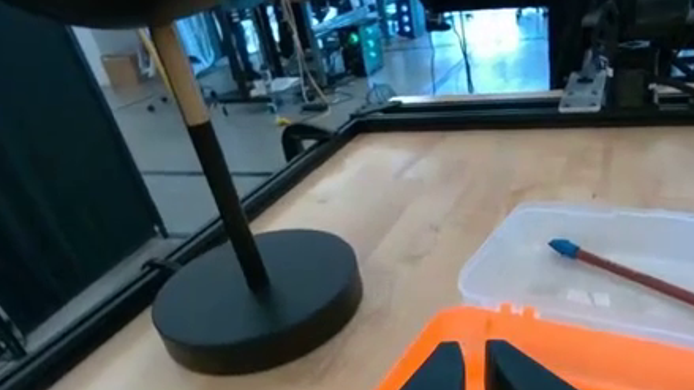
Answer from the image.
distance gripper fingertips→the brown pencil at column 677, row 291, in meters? 0.278 meters
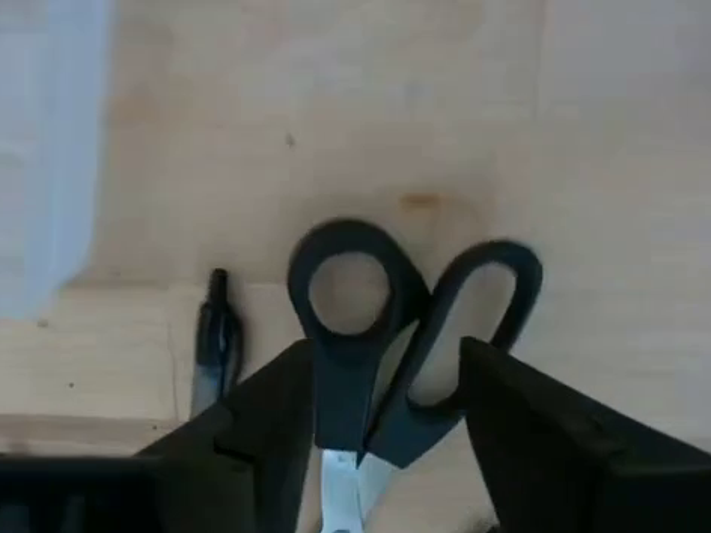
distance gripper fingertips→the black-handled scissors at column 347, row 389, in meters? 0.034 meters
